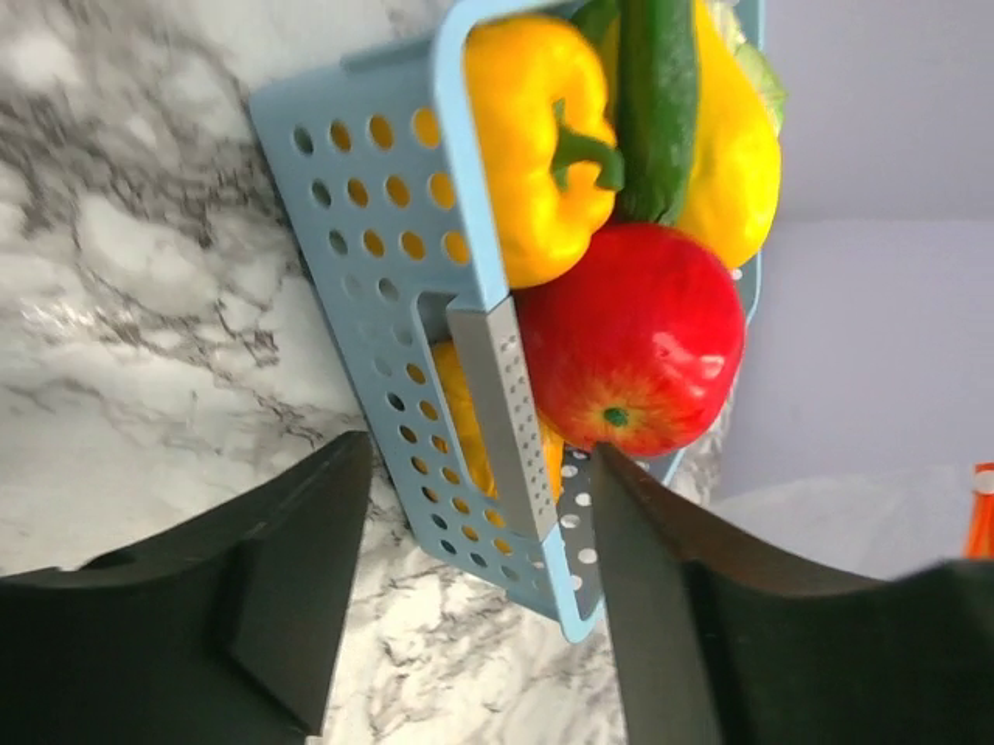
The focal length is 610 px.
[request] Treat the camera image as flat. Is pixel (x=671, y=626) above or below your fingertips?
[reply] below
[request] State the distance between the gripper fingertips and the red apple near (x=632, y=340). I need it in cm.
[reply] roughly 6.1 cm
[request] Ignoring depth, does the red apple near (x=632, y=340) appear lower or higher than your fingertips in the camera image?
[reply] higher
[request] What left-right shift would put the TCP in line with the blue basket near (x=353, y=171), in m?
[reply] left by 0.032 m
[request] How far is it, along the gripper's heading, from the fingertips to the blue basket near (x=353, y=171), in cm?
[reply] roughly 6.1 cm
